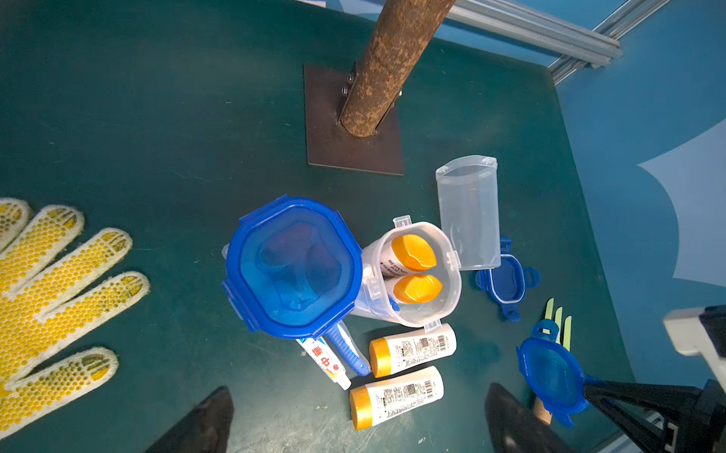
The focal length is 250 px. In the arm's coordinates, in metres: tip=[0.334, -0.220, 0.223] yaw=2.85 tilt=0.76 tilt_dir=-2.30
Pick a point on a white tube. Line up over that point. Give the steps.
White tube: pixel (381, 400)
Where the gripper would land: (288, 333)
Gap right in the picture ≈ 0.102 m
Gap up in the picture ≈ -0.070 m
Picture right, in the arm's axes = (cos(yaw), sin(yaw)) = (cos(2.85), sin(2.85)) = (-0.958, 0.287)
Picture up, in the arm's axes = (-sin(yaw), cos(yaw)) = (-0.287, -0.958)
Move = gap right · picture right + gap up · picture up = 0.102 · (-0.958, 0.287) + (-0.070) · (-0.287, -0.958) = (-0.078, 0.096) m
Target = tip + move = (0.334, -0.220) + (-0.078, 0.096) = (0.256, -0.124) m
Distance to move = √((-0.078)² + 0.096²) = 0.124 m
Already lined up (within 0.02 m)? 0.124 ≥ 0.02, so no
